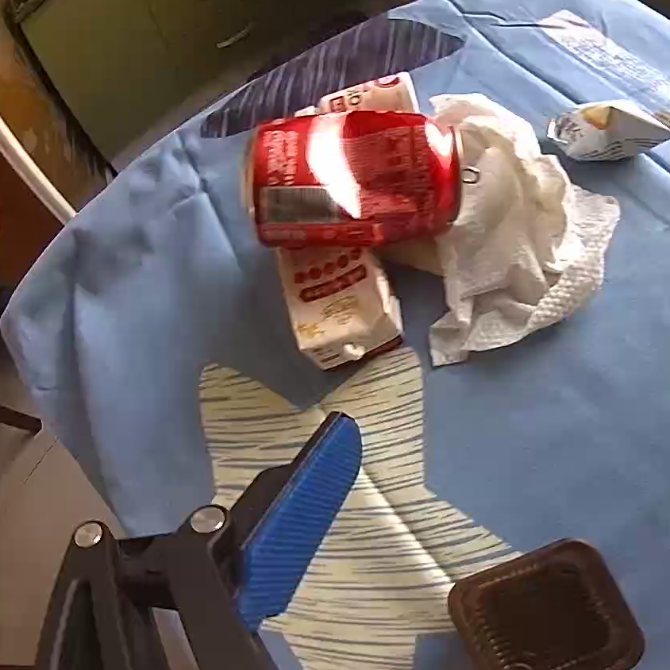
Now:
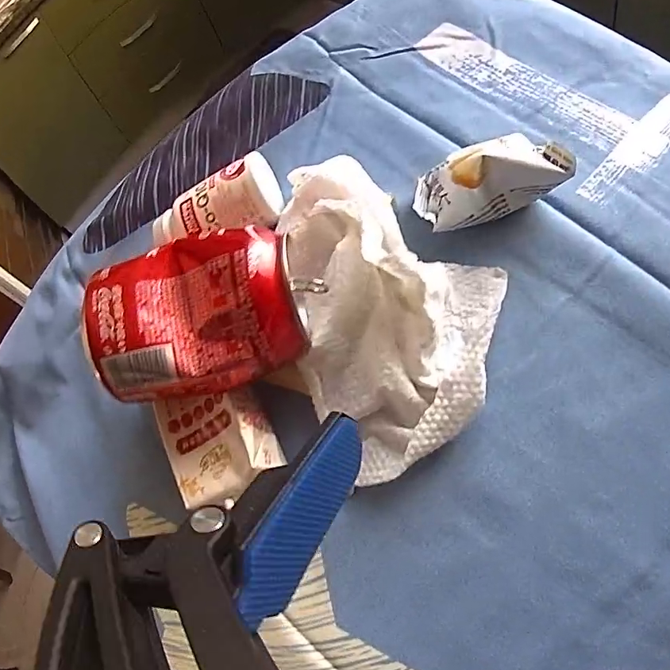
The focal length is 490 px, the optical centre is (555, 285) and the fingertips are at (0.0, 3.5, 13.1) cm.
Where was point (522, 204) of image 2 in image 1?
[631, 153]
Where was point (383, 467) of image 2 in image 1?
[502, 336]
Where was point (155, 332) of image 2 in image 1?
[325, 175]
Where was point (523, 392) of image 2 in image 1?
[626, 292]
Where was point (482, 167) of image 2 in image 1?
[608, 115]
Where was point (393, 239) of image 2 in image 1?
[539, 150]
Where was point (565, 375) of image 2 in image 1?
[661, 285]
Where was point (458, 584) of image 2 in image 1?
[553, 448]
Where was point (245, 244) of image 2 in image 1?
[423, 123]
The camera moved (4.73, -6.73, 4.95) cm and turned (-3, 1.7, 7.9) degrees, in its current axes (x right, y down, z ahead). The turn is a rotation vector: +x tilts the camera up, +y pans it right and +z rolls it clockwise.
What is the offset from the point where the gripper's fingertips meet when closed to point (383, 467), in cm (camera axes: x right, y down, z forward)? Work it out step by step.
Same point in image 1: (502, 336)
Lens distortion: too large to triangulate
Estimated depth ≈ 20.7 cm
Right of the camera ≈ -8.0 cm
Down from the camera ≈ 8.5 cm
From the fingertips = (right, down, depth) − fingertips = (-8.0, 8.5, 20.7) − (0.0, 3.5, 13.1) = (-8.0, 5.0, 7.6) cm
Would the fingertips close on that exact spot? no
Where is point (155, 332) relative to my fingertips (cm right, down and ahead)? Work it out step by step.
Same point in image 1: (325, 175)
Lens distortion: too large to triangulate
Estimated depth ≈ 15.5 cm
Right of the camera ≈ -16.9 cm
Down from the camera ≈ 2.0 cm
From the fingertips = (right, down, depth) − fingertips = (-16.9, 2.0, 15.5) − (0.0, 3.5, 13.1) = (-16.9, -1.5, 2.4) cm
Would the fingertips close on that exact spot? no
